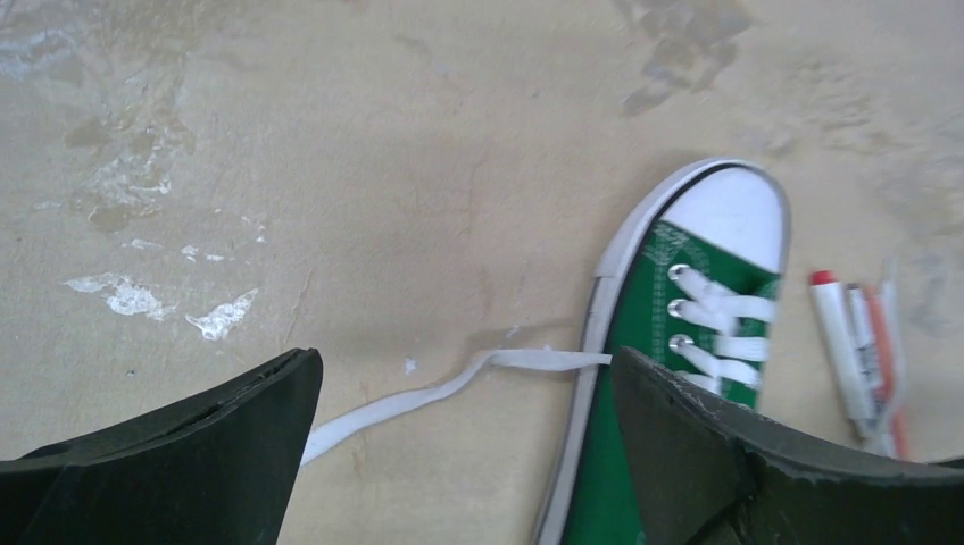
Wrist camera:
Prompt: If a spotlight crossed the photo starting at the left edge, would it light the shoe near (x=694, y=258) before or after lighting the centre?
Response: after

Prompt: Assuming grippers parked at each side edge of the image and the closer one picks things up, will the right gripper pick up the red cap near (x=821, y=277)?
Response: yes

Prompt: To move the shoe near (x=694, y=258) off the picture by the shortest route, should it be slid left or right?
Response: right

